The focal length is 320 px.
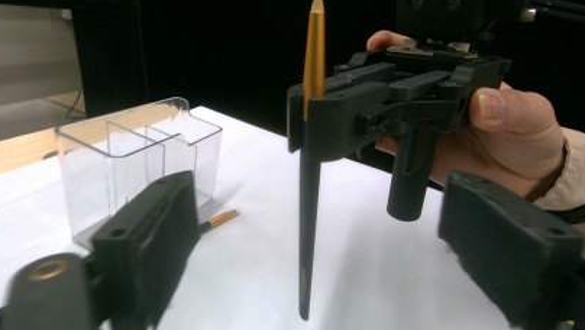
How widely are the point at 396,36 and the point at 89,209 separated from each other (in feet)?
0.803

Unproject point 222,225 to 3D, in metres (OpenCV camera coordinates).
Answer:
(-0.071, 0.061, 0.316)

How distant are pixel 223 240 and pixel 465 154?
0.215 metres

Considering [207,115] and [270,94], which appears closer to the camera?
[207,115]

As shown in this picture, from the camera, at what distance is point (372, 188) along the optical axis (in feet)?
1.490

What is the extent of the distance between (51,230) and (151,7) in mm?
1137

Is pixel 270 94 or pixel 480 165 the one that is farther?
pixel 270 94

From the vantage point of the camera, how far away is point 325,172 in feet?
1.519

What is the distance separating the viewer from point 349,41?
0.841m

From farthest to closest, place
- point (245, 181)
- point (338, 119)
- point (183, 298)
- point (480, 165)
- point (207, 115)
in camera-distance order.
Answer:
point (207, 115) > point (245, 181) > point (183, 298) > point (480, 165) > point (338, 119)

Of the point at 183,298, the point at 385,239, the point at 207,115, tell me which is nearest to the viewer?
the point at 183,298

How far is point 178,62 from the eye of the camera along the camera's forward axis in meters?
1.167

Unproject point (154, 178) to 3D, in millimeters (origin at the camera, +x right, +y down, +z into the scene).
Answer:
(-106, 11, 239)

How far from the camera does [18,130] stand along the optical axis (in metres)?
1.238

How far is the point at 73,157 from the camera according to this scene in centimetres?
21.3

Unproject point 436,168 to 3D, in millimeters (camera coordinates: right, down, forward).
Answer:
(98, 2, 214)

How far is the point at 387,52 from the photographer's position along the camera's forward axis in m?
0.178

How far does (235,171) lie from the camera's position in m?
0.412

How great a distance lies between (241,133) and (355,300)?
1.086ft

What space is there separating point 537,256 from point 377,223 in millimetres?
327

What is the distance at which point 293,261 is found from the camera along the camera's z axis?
0.294 meters

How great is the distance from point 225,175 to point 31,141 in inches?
10.09

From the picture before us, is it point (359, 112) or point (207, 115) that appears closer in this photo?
point (359, 112)
